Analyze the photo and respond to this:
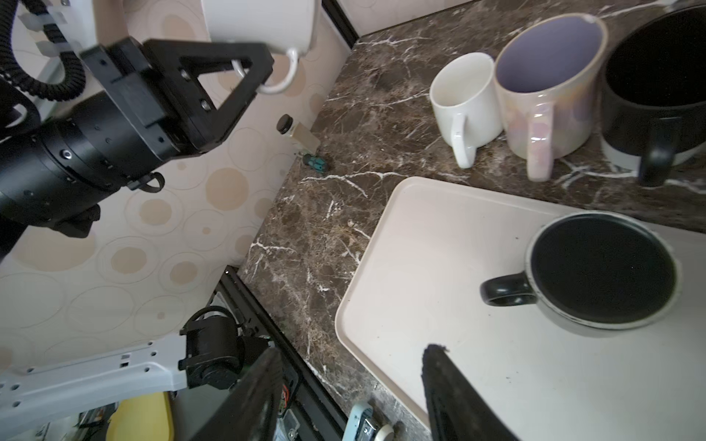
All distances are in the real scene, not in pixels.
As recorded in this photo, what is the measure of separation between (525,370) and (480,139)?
26.4cm

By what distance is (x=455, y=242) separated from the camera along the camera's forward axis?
0.333 meters

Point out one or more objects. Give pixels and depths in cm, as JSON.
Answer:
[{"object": "pale tray", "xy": [458, 236], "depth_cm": 33.4}, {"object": "dark-lined mug", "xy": [600, 271], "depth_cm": 17.1}]

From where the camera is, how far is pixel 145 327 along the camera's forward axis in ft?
1.935

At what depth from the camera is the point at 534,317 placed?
0.842 feet

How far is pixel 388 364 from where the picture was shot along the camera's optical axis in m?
0.328

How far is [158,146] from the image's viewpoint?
0.524ft

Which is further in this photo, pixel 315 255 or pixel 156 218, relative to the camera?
pixel 156 218

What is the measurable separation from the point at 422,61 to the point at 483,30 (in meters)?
0.115

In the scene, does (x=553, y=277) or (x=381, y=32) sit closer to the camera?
(x=553, y=277)

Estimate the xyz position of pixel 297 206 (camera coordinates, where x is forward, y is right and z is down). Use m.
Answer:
(0.591, -0.132, -0.026)

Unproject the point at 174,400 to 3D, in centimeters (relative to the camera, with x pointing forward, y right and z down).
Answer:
(59.6, -43.1, 41.3)

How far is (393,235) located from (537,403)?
0.785 ft

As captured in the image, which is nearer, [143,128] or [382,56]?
[143,128]

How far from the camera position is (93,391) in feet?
0.957

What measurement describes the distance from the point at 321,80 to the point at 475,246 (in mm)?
650

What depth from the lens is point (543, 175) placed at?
249 millimetres

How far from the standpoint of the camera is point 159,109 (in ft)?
0.507
